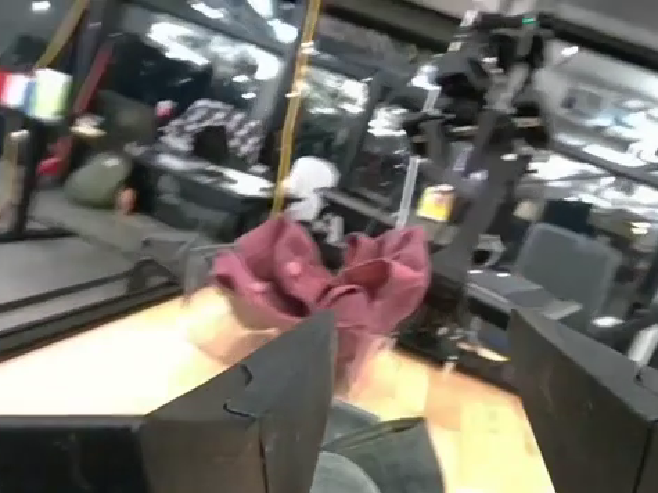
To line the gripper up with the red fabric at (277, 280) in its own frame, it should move 0.135 m left and 0.157 m down.
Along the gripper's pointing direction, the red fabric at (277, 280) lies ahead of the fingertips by 0.389 m.
